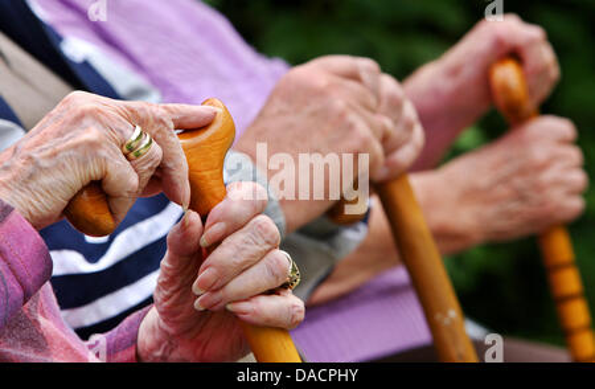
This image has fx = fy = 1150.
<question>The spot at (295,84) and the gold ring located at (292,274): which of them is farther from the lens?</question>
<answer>The spot at (295,84)</answer>
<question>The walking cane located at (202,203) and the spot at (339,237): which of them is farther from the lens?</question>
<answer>The spot at (339,237)</answer>
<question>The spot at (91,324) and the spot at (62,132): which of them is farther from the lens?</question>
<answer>The spot at (91,324)</answer>
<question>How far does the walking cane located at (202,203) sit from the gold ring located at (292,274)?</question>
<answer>Roughly 2.9 inches</answer>
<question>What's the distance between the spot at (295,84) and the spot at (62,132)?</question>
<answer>Roughly 13.5 inches</answer>
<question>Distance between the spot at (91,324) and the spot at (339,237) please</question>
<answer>Roughly 12.4 inches</answer>
